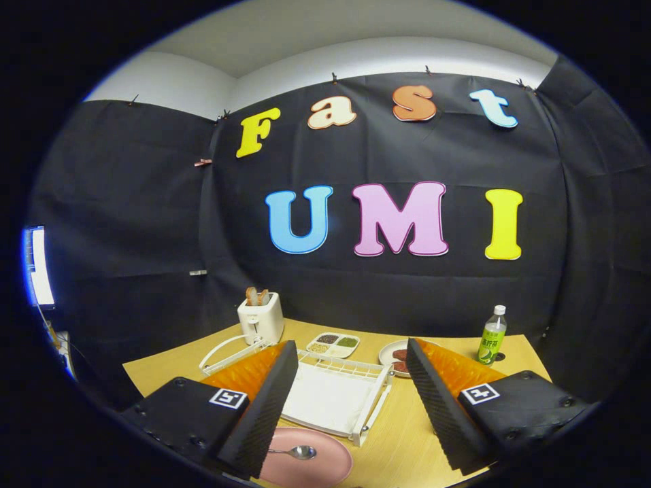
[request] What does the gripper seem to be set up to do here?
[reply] Handling items on a table
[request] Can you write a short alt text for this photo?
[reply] A fisheye view of a two-fingered gripper over a wooden table, with colorful letters on a black backdrop.
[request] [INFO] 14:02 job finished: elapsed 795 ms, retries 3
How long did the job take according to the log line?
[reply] The job took 795 ms.
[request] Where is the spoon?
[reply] The spoon is on the pink plate.
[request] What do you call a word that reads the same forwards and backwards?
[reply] A word that reads the same both ways is called a palindrome.
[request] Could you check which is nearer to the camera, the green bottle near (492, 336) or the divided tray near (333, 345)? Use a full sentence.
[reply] In the depth comparison of the green bottle near (492, 336) and the divided tray near (333, 345), the closer one is the green bottle.
